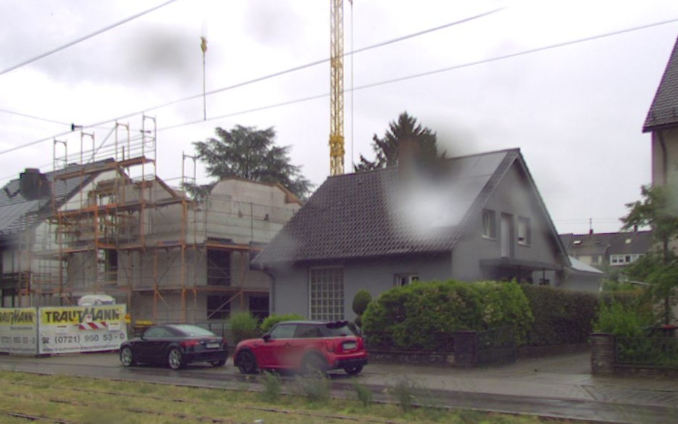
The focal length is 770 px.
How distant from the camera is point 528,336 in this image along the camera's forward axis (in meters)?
24.9

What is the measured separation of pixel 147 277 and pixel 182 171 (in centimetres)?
638

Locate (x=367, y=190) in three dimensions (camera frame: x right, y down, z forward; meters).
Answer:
(1.21, -0.89, 34.20)

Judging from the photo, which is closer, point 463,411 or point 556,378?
point 463,411

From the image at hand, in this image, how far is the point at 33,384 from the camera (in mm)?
17421

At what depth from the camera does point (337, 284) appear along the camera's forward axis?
1206 inches

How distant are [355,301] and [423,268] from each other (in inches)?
130

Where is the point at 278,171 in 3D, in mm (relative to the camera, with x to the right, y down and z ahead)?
(-6002, -3685, 75449)

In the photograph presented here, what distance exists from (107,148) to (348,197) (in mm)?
12787

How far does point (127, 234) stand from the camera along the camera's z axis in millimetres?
39800

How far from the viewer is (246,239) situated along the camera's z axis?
40244 mm

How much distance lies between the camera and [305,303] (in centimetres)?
3136

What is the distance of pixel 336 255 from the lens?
29.9 metres

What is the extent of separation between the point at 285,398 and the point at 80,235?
32.5 m

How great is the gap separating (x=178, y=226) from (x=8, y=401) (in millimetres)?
24321

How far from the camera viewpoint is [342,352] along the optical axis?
1895 cm

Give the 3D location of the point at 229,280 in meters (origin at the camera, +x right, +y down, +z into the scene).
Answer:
(-6.58, 3.97, 45.42)

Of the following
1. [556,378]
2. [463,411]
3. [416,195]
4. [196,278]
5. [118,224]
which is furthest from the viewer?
[118,224]

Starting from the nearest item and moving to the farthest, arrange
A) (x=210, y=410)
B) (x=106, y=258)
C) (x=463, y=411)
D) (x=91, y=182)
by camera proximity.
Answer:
(x=463, y=411) < (x=210, y=410) < (x=106, y=258) < (x=91, y=182)

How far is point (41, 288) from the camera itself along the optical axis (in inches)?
1773

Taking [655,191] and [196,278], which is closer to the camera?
[655,191]

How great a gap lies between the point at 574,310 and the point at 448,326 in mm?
7810

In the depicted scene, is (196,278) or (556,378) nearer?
(556,378)
